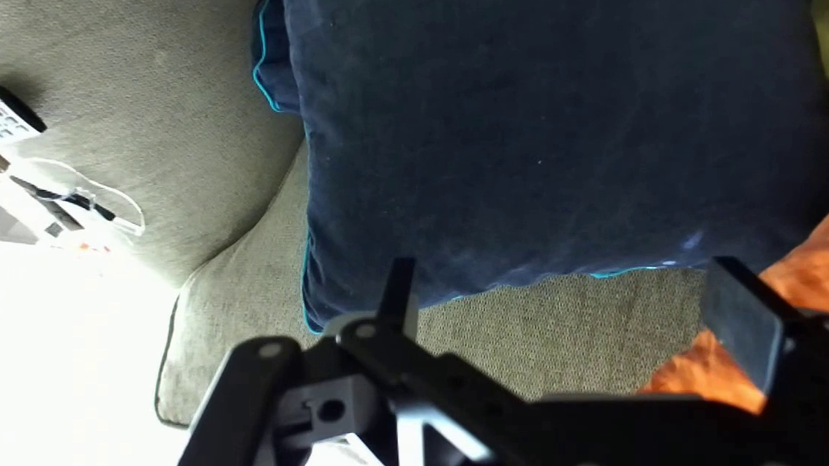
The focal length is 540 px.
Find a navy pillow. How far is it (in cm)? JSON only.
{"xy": [565, 95], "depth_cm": 31.9}
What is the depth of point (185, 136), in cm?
59.9
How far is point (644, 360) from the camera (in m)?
0.484
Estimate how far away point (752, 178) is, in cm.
32.1
